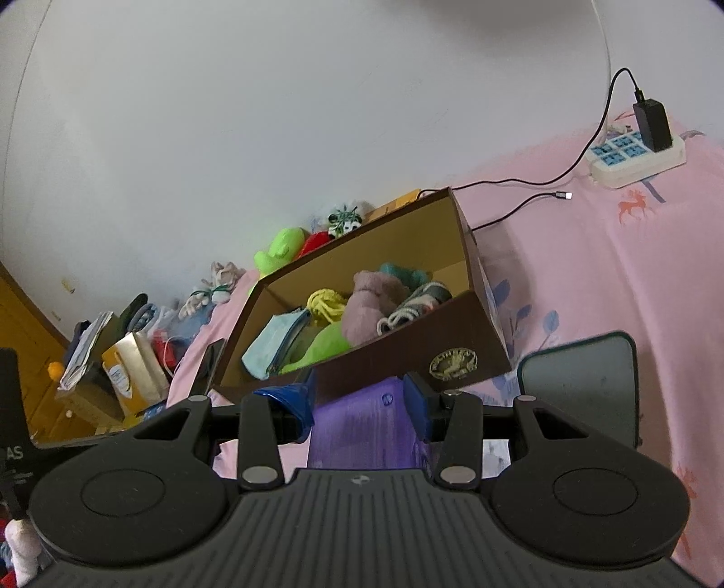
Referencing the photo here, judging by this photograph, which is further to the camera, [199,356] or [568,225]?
[199,356]

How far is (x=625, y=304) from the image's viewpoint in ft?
0.832

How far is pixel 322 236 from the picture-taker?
26.91 inches

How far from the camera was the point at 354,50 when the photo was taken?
49.9 centimetres

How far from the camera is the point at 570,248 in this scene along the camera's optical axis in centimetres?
34.8

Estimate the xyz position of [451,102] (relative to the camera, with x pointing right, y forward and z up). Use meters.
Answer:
(0.168, 0.538, 0.354)

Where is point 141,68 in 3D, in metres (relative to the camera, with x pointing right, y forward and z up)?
(-0.531, 0.543, 0.544)

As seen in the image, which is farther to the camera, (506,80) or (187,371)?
(187,371)

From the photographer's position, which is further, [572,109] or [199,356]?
[199,356]

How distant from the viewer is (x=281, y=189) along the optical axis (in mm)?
734

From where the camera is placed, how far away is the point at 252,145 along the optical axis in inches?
26.25

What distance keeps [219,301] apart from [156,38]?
0.731 meters

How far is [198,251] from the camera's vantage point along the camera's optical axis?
91.5 cm

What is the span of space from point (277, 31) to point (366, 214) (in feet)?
1.456

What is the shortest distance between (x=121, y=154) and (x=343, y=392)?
36.31 inches

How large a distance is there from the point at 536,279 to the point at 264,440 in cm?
36.7

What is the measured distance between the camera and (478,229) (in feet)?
1.598

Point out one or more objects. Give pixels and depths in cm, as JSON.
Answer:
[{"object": "purple tissue pack", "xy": [362, 425], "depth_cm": 27.1}]
